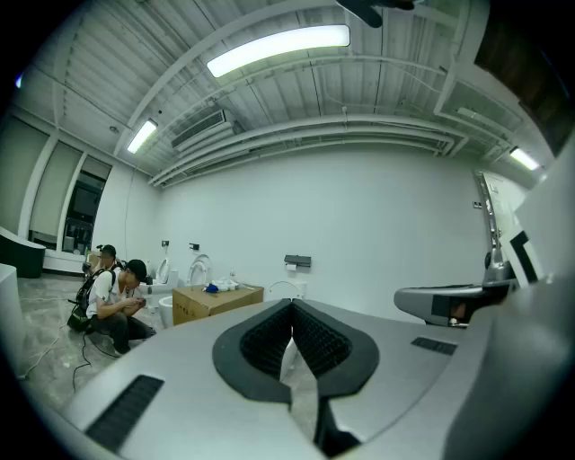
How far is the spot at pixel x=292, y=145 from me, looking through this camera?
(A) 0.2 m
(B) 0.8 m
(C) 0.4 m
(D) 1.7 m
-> D
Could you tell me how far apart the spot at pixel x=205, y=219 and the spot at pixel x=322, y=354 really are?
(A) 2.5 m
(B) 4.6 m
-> A
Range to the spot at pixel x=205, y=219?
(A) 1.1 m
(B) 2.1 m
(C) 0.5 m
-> B
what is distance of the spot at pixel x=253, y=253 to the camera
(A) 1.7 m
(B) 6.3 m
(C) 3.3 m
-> A
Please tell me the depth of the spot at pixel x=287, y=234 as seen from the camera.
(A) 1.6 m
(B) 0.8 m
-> A
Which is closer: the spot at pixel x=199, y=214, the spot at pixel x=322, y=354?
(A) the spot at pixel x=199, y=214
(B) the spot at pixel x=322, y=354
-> B
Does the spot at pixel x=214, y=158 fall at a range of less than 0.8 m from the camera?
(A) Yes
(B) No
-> B
